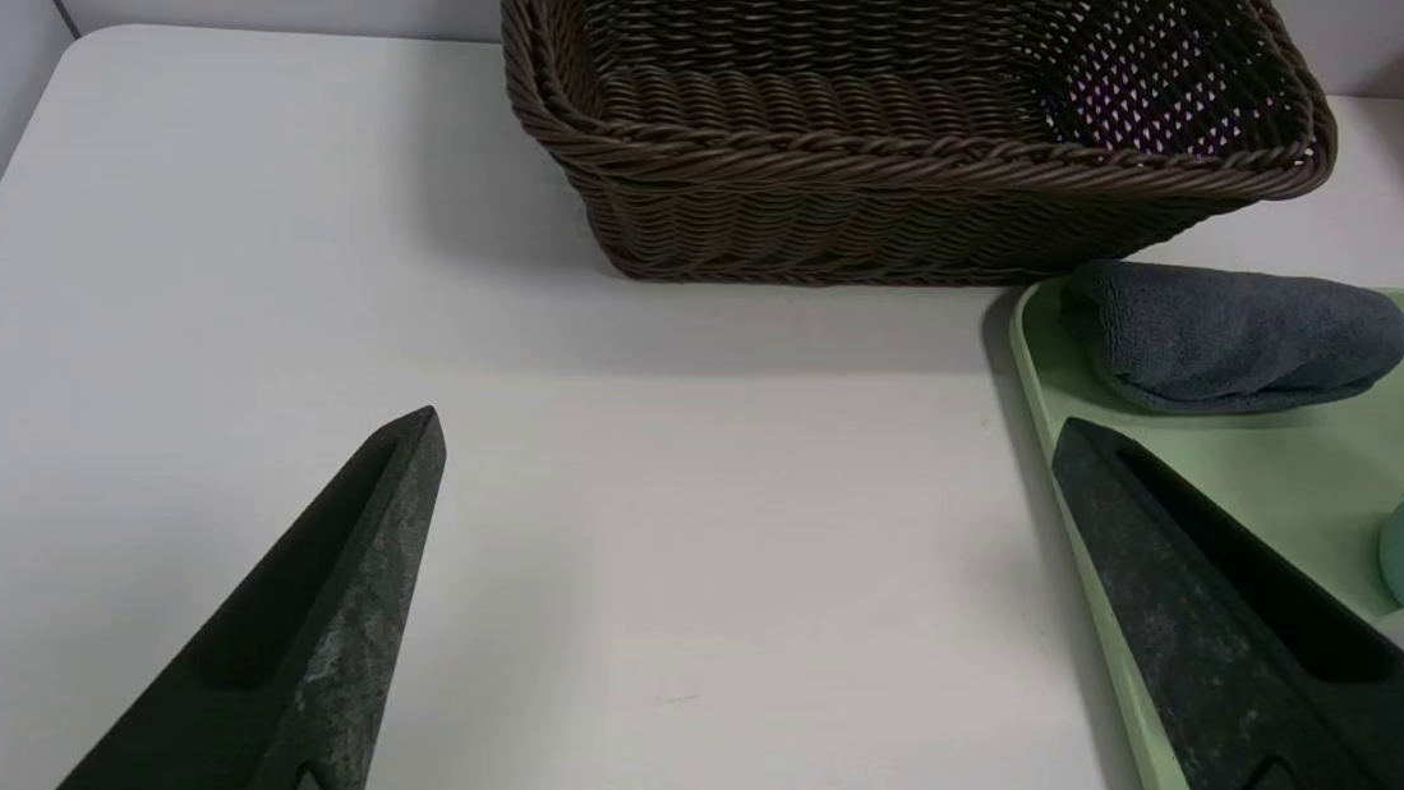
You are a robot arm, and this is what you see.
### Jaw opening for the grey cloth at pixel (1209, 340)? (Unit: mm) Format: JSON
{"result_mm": 56}

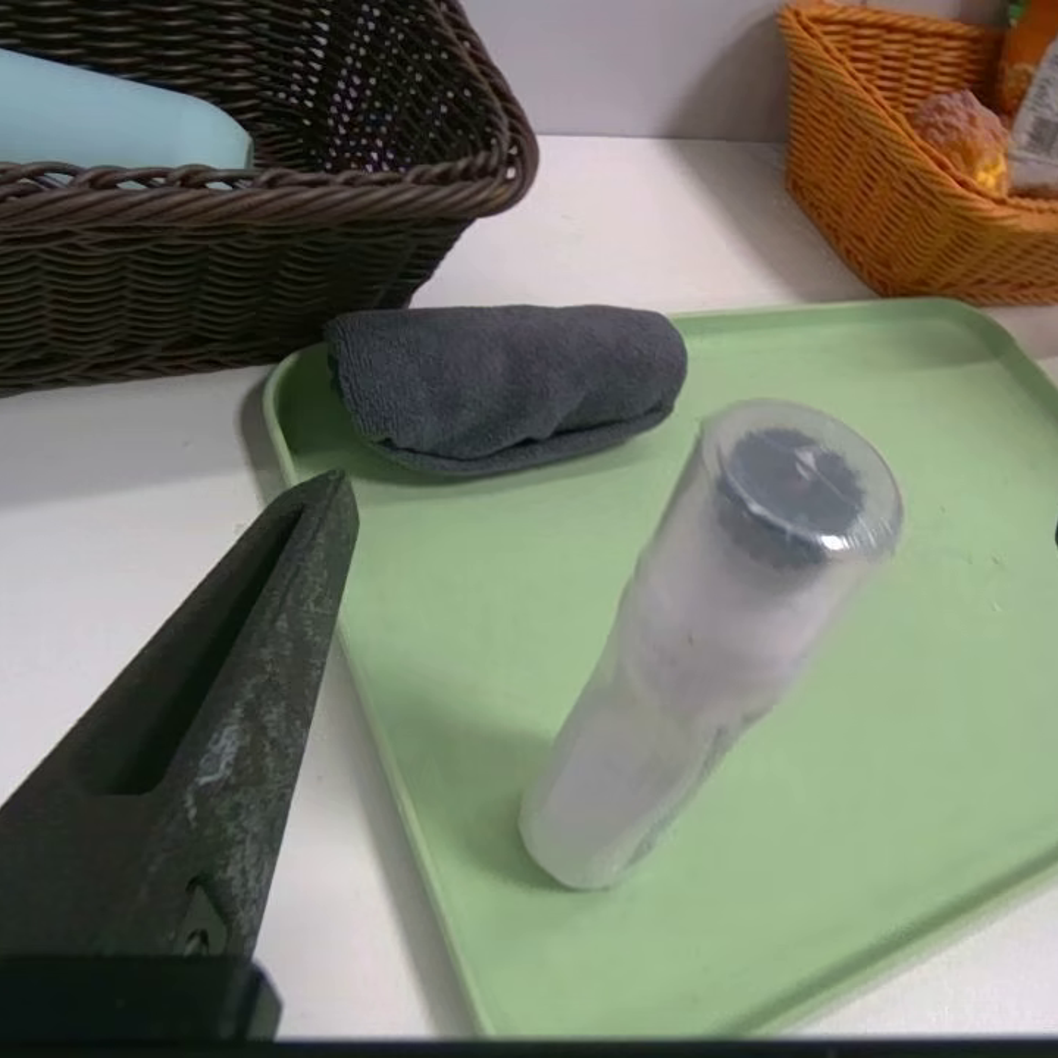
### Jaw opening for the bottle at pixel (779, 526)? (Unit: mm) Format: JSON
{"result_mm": 36}

